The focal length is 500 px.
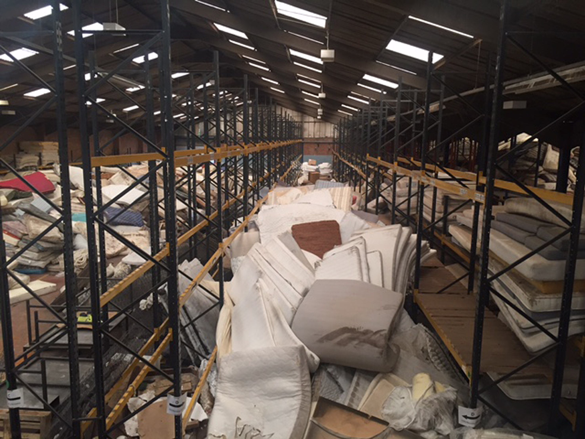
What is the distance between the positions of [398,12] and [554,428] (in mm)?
6119

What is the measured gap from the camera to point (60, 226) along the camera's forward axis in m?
12.6

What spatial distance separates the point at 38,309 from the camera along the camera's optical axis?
1015cm

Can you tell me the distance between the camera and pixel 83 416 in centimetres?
515

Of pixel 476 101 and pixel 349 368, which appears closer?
pixel 349 368

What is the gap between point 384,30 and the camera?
9430 millimetres

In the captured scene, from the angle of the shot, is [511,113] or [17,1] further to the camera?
[17,1]

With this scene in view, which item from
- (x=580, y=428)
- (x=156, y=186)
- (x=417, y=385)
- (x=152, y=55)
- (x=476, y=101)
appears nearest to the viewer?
(x=580, y=428)

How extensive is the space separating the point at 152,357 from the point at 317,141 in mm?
38119

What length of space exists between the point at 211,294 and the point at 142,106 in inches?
124

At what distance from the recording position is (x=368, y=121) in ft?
49.2

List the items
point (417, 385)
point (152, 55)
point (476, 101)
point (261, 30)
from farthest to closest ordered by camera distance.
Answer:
point (152, 55)
point (261, 30)
point (476, 101)
point (417, 385)

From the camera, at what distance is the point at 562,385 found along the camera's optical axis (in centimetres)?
476

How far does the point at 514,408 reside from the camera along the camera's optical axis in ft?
17.4

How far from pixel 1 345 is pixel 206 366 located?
393 centimetres

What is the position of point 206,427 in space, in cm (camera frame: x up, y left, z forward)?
(-257, 106, 618)

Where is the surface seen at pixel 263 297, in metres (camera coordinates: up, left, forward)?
(-1.11, 0.41, 7.14)

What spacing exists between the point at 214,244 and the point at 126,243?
7721 millimetres

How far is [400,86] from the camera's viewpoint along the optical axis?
1033 centimetres

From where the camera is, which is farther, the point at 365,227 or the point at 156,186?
the point at 365,227

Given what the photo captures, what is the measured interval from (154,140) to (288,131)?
23831 mm

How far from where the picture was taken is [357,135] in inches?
760

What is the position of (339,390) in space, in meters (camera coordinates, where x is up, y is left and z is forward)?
(-2.18, -0.60, 6.36)
